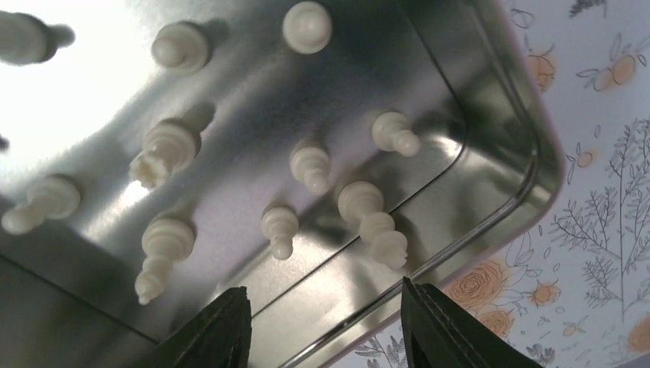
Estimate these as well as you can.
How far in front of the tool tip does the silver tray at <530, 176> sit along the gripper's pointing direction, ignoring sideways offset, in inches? Approximately 1.0 in
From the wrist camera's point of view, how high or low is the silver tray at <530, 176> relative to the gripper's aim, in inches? Up: 1.2 in
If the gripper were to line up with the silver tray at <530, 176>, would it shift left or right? Right
